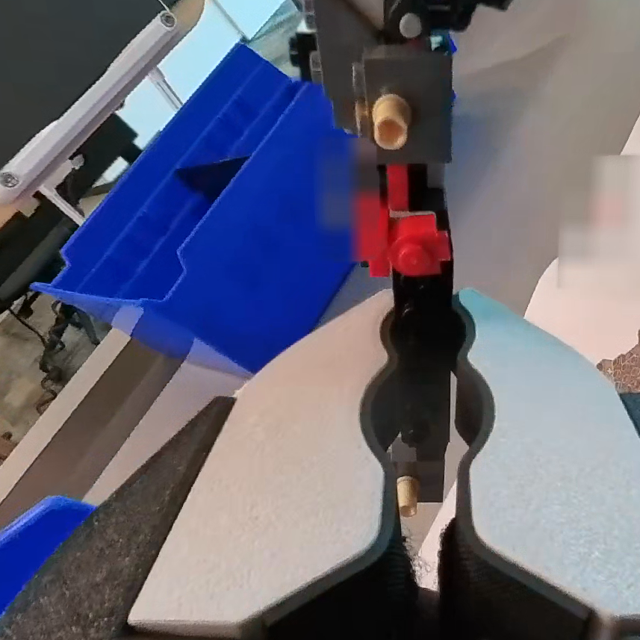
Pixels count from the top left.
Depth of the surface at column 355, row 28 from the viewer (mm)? 93 millimeters.
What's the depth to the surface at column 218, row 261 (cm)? 34.9 centimeters.
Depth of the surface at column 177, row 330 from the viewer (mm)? 359 millimeters.
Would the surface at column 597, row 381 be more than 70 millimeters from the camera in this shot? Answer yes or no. Yes.
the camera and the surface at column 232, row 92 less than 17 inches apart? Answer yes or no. No.
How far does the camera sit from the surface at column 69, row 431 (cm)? 56.6 centimeters.
